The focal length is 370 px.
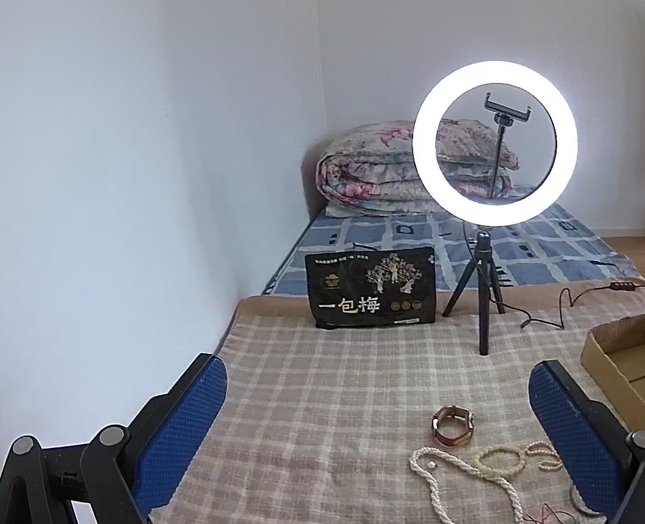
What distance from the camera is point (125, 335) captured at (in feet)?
1.431

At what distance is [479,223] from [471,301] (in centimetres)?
23.2

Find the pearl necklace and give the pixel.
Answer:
[462,492]

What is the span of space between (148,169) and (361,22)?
1.449 metres

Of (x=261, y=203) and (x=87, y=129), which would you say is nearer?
(x=87, y=129)

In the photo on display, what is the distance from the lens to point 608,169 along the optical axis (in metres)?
1.453

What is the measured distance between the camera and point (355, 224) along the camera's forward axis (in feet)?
4.175

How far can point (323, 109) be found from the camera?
1606mm

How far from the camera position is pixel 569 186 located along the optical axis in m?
1.559

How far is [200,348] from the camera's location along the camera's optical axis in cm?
61.8

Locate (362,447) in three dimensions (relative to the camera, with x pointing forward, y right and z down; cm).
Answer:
(42.6, 4.5, 24.0)

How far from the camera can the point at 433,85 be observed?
4.988 ft

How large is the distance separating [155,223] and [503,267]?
0.792 m

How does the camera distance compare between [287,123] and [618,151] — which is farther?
[618,151]

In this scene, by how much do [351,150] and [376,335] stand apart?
78.2 centimetres

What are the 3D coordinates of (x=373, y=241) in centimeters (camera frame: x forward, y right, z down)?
(111.2, 15.5, -6.3)

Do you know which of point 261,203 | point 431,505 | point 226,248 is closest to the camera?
point 431,505

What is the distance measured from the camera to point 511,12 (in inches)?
49.55
